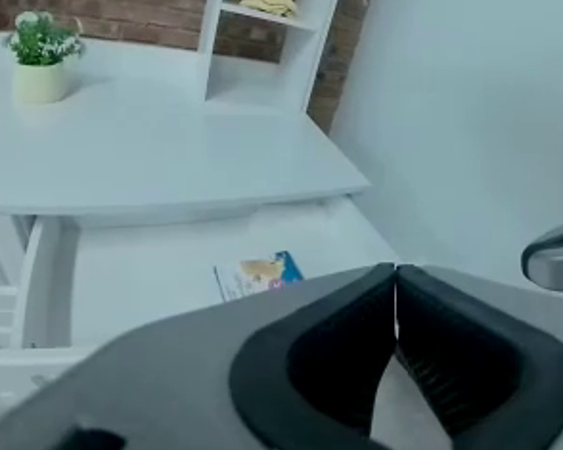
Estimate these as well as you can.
Q: Depth reading at the packet near (259, 272)? Tell me briefly.
A: Roughly 53.8 cm.
Q: Does the gap between the lens and pixel (253, 18) exceed 50 cm?
A: Yep
Q: What's the 3D distance pixel (332, 108) to pixel (136, 14)? Tell me briefly.
A: Around 83.6 cm, point to point.
Q: depth of pixel (454, 293)
Tell me briefly.
A: Estimated at 8.1 cm.
Q: What's the camera's distance to pixel (265, 173)? Tell me briefly.
A: 56.4 cm or so.
Q: Is pixel (332, 108) more distant from the camera than 300 cm?
A: Nope
Q: From this vantage point, how far off is pixel (136, 14)? Tell me briefly.
A: The camera is 75.7 cm from pixel (136, 14).
Q: how far away is pixel (173, 96) from the camera in this shot
Tell me briefly.
A: Estimated at 73.0 cm.
